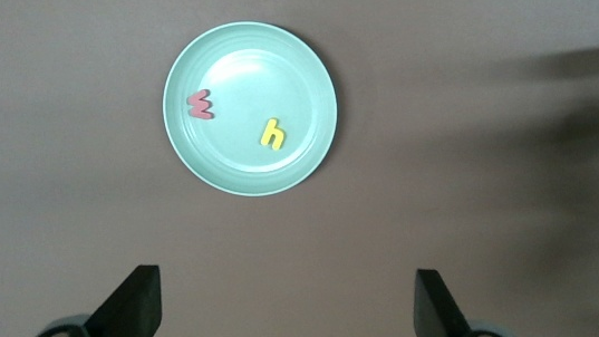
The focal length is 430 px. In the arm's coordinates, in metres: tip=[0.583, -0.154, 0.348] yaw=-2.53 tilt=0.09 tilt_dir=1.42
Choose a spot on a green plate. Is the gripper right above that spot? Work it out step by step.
Green plate: at (310, 147)
Going straight down, the gripper lands at: (325, 137)
Error right in the picture: about -0.018 m
Error up in the picture: about -0.014 m
Picture right, in the arm's axes = (cos(yaw), sin(yaw)) = (cos(-2.53), sin(-2.53)) = (-0.819, -0.574)
Picture up, in the arm's axes = (-sin(yaw), cos(yaw)) = (0.574, -0.819)
Move = error right * picture right + error up * picture up = -0.018 * (-0.819, -0.574) + (-0.014) * (0.574, -0.819) = (0.007, 0.022) m
Goal = tip + move = (0.583, -0.154) + (0.007, 0.022) = (0.590, -0.132) m
Length of the move = sqrt(0.007^2 + 0.022^2) = 0.023 m
Lined up (within 0.02 m)? 0.023 >= 0.02, so no
